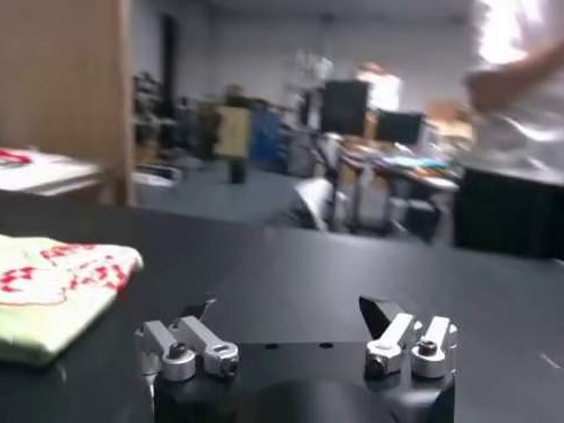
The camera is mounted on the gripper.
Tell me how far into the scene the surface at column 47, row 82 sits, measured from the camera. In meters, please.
About 1.479 meters.
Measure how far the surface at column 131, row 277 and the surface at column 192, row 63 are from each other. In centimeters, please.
About 788.4 centimeters.
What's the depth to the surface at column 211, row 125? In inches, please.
About 306.4 inches.
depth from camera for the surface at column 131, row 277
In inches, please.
About 18.2 inches.
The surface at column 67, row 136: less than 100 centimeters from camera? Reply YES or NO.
NO.
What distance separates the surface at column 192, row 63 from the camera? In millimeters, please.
About 7558 millimeters.
